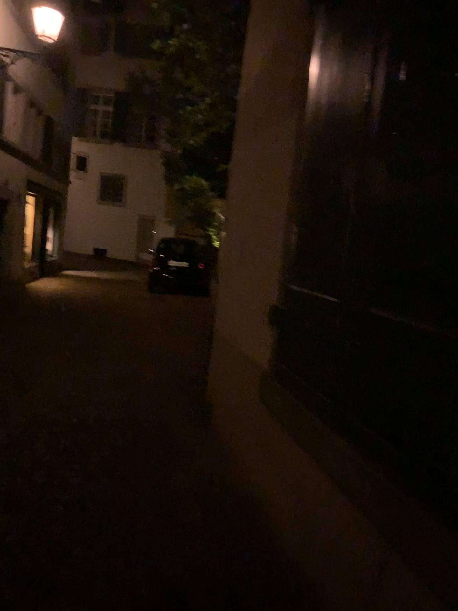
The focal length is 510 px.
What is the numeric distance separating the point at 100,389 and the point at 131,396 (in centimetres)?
33

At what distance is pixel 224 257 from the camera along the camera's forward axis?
11.3 feet

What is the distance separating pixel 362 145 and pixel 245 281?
4.63 ft

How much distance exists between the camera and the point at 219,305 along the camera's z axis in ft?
11.2

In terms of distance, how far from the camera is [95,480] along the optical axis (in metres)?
3.14

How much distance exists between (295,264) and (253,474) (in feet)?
3.83

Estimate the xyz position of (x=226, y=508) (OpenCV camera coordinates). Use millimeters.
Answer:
(-9, 1205, 2916)

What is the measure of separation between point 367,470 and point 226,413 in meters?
1.70

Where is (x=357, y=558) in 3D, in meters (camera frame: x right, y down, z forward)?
(0.42, 0.84, 1.64)

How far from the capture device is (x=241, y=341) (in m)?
3.06

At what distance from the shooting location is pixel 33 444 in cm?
357

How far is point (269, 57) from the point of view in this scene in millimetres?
2943

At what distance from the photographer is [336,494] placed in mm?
1847

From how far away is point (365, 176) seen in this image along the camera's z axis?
182 cm

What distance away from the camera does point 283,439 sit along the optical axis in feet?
7.65

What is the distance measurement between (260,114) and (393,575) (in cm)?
251

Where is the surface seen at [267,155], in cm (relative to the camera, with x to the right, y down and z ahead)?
(23, -84, 297)
